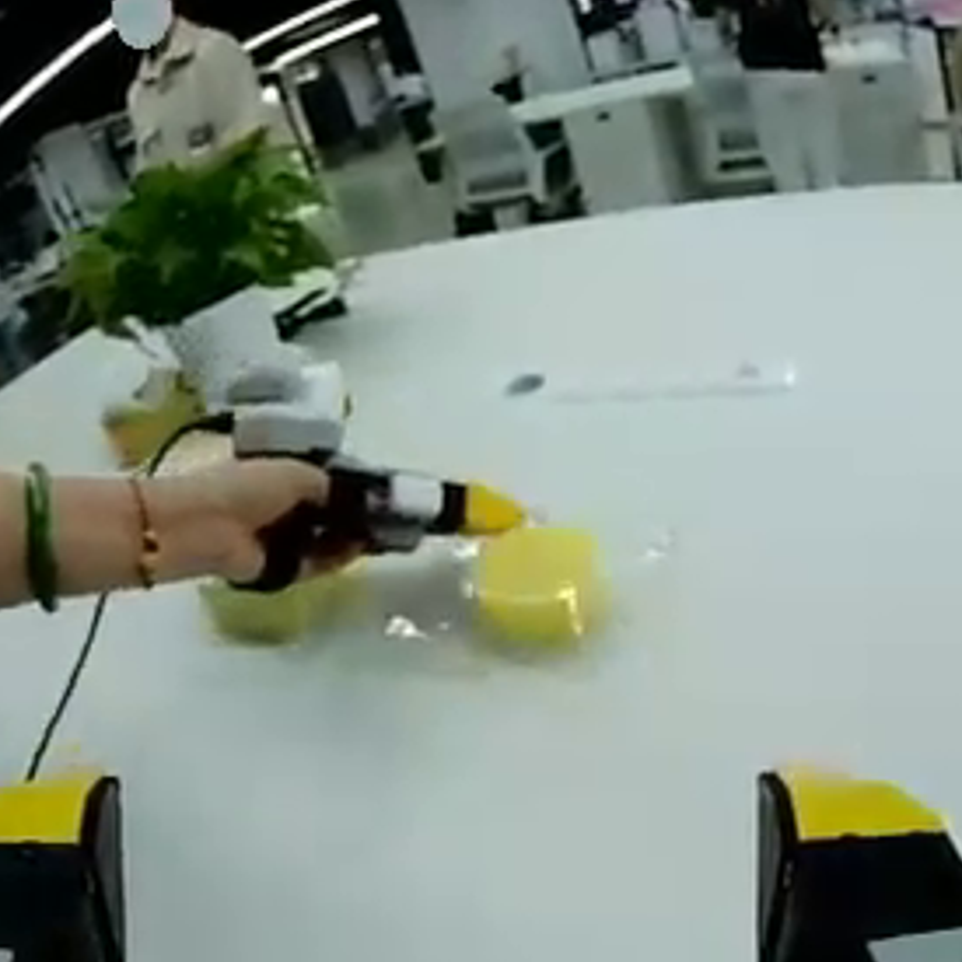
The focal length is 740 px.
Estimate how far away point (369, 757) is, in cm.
37.7
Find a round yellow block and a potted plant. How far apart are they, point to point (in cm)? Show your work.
Round yellow block: pixel (543, 592), depth: about 38.6 cm
Potted plant: pixel (194, 246), depth: about 84.7 cm
Offset in the image plane: about 48.5 cm
Depth offset = 84.7 - 38.6 = 46.1 cm
Distance = sqrt(offset in the image plane^2 + depth offset^2) = sqrt(48.5^2 + 46.1^2) = 66.9 cm
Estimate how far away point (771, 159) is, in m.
2.542
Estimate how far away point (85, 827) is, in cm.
8.6
